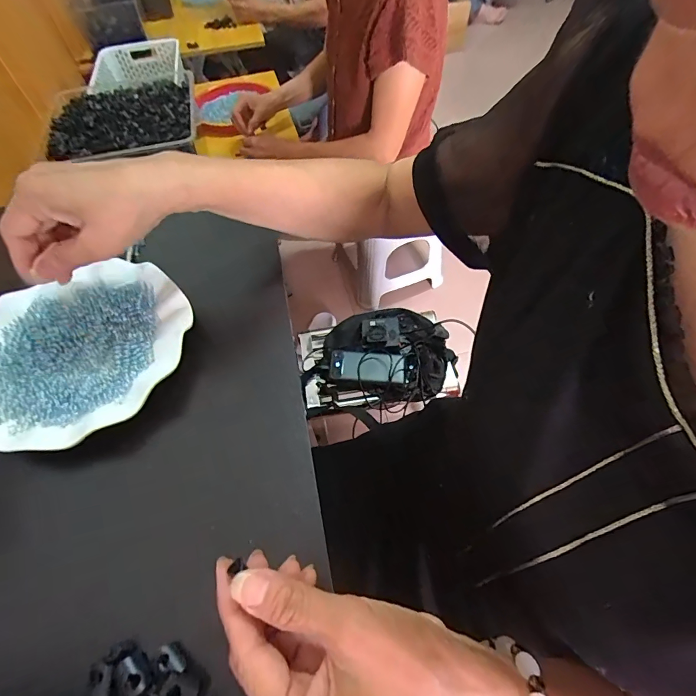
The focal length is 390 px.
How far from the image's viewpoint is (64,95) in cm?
78.3

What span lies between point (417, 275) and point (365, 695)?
1114mm

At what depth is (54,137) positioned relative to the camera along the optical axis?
709 millimetres

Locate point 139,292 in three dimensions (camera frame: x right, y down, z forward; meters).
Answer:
(-0.190, -0.050, 0.353)

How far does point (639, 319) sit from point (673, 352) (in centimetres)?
1.8

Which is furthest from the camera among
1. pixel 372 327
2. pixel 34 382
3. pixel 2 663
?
pixel 372 327

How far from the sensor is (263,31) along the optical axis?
122.1 centimetres

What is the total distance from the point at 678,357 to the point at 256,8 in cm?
155.4

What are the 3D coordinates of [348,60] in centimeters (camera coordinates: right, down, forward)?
(0.1, -54.3, 73.3)

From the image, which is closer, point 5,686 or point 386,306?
point 5,686

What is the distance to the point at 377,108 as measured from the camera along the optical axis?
0.745 m

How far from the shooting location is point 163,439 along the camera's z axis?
1.108ft

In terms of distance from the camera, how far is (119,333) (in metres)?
0.336

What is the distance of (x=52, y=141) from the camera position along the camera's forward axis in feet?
2.326

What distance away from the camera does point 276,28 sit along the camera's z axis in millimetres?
1234

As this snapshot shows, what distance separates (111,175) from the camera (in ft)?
0.867

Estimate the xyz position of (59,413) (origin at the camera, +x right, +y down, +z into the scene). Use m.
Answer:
(-0.221, 0.050, 0.298)

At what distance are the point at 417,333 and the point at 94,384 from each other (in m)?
0.611

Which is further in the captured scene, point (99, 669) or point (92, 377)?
point (92, 377)

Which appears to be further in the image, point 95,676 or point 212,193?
point 212,193

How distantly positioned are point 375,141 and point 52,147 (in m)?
0.602

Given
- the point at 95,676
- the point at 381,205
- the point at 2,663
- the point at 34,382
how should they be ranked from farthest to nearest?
1. the point at 381,205
2. the point at 34,382
3. the point at 2,663
4. the point at 95,676

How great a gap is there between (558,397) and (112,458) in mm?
332
